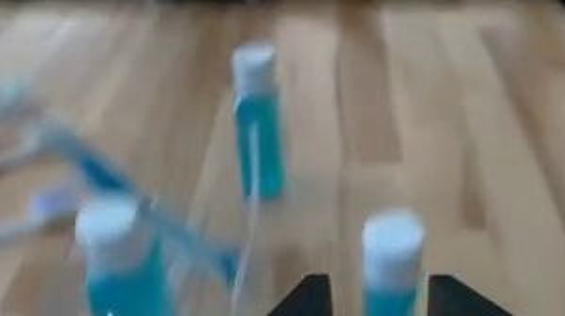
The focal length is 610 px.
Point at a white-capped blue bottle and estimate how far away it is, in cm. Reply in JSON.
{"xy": [260, 121], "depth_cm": 39.7}
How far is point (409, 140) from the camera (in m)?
0.508
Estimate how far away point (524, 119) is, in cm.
53.0
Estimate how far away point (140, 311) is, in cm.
27.4
